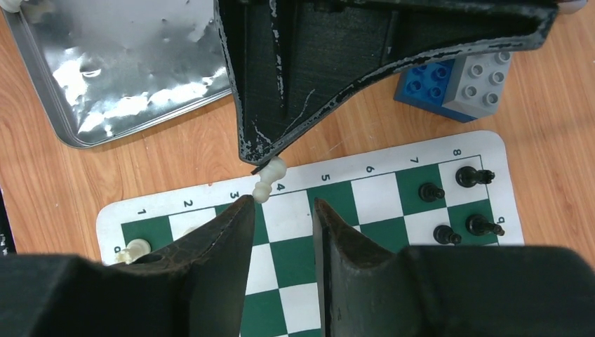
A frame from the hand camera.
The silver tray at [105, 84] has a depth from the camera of 23.9 centimetres.
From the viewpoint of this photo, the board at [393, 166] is 24.6 centimetres away.
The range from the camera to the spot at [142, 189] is 23.9 centimetres.
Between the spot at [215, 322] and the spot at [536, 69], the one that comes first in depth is the spot at [215, 322].
